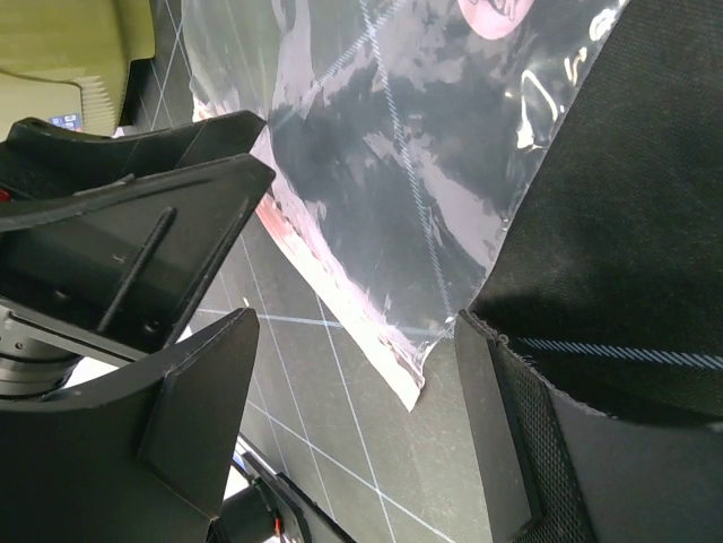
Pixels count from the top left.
For the log: distance between the spot at pixel (x=313, y=422) and the spot at pixel (x=383, y=191), in mm? No need to be exact.

Around 219 millimetres

How far would I have to move to get from the spot at pixel (x=250, y=83) to the spot at pixel (x=29, y=40) in a straight line, in mm? No need to be exact.

Around 200 millimetres

How far into the scene is the spot at pixel (x=346, y=360), counting from the camera, in mm? No need to be exact.

Around 246 millimetres

